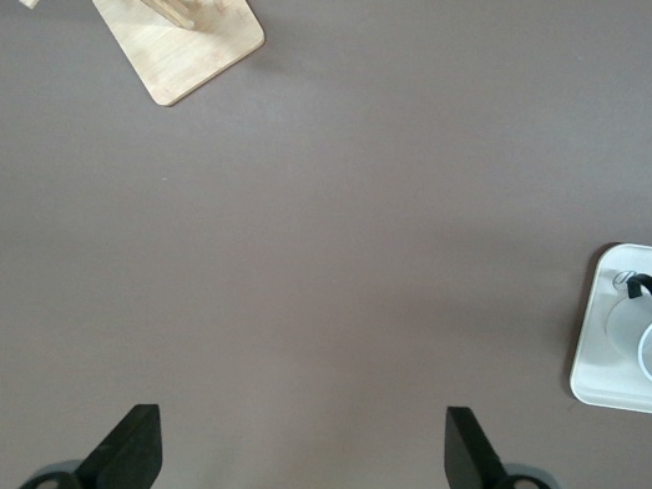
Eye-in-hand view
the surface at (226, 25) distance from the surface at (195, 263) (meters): 0.302
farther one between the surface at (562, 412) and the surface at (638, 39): surface at (562, 412)
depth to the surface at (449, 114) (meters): 0.593
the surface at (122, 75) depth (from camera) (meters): 0.614
